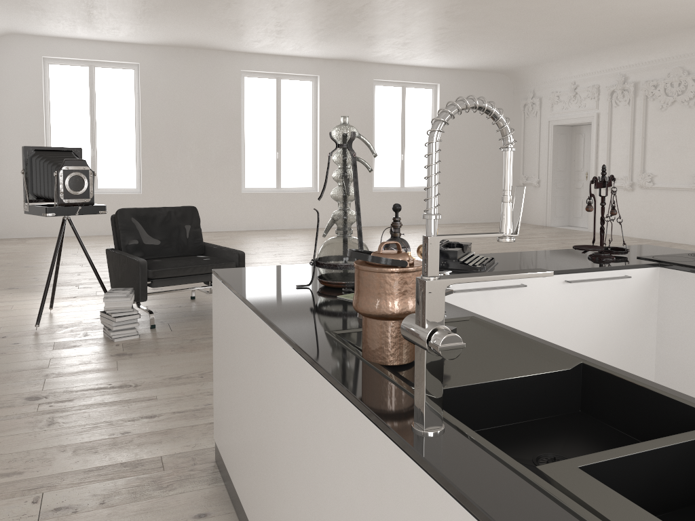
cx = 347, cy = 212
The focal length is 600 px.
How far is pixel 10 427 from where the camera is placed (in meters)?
3.10

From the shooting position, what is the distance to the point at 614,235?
41.3 ft

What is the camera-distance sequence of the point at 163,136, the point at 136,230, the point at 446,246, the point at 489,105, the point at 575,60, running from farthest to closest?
1. the point at 575,60
2. the point at 163,136
3. the point at 136,230
4. the point at 446,246
5. the point at 489,105

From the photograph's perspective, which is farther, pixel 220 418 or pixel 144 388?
pixel 144 388

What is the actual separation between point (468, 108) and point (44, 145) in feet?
39.8

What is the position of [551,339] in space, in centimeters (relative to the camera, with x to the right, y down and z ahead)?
(93, 58, 273)

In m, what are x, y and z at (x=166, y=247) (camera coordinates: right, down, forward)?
(-1.72, 0.34, 5.71)

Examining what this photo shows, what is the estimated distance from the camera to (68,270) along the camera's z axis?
7850mm

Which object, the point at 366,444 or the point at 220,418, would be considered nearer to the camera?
the point at 366,444

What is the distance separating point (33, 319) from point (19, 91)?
761cm

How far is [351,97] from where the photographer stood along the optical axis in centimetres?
1384

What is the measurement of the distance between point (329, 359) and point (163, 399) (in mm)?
2401

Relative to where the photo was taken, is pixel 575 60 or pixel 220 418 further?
pixel 575 60

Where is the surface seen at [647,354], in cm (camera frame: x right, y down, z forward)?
(148, 70, 297)

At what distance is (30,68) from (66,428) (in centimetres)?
1015

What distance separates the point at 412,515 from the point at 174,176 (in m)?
12.1

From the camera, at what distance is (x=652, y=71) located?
11669mm

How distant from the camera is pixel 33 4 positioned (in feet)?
30.0

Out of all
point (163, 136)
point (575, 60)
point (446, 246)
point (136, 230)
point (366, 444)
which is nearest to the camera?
point (366, 444)

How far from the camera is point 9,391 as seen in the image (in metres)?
3.58

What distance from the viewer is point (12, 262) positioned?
27.9 feet

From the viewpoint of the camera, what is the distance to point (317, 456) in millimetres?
1405

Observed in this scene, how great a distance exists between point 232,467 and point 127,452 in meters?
0.76
